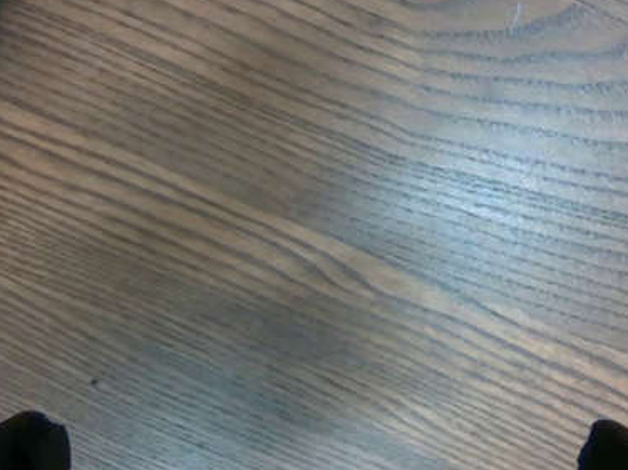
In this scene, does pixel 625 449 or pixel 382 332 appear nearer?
pixel 625 449

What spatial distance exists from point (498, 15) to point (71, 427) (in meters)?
0.247

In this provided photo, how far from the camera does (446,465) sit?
23.0 centimetres

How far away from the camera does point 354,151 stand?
22.0cm

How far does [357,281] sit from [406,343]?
0.033m

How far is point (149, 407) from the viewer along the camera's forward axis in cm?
23.2

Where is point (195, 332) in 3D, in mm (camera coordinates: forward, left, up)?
(229, 50, -41)

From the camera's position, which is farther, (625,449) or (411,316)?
(411,316)

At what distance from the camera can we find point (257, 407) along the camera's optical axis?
0.231 metres

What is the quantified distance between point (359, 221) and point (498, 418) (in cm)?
10.3

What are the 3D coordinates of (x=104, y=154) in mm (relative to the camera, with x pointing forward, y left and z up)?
(224, 85, 33)

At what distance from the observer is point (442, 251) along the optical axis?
22.2 cm

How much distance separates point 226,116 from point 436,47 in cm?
8.7

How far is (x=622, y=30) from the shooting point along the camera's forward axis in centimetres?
21.3

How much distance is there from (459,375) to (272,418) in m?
0.082

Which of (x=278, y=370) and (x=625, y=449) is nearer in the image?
(x=625, y=449)

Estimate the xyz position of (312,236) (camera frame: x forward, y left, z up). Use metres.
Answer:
(0.224, 0.001, -0.001)

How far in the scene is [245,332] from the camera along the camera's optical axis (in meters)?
0.228

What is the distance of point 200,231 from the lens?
0.738ft

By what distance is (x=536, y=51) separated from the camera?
215 millimetres

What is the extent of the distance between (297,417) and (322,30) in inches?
6.28
